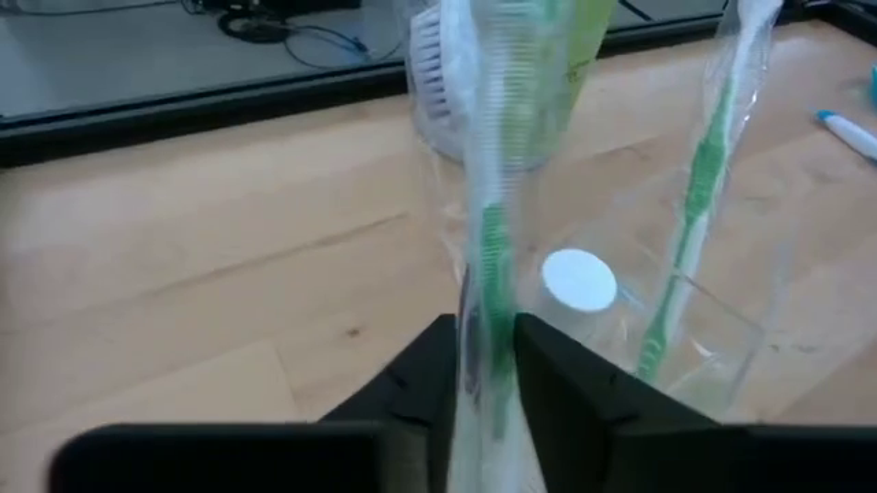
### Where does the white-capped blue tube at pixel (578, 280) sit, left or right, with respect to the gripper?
My answer: right.

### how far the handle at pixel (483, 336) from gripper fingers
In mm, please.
The handle at pixel (483, 336) is 5 millimetres away.

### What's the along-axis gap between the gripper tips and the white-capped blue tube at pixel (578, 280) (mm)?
Still 21 millimetres.

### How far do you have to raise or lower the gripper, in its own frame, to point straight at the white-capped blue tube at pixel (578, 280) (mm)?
4 millimetres up.

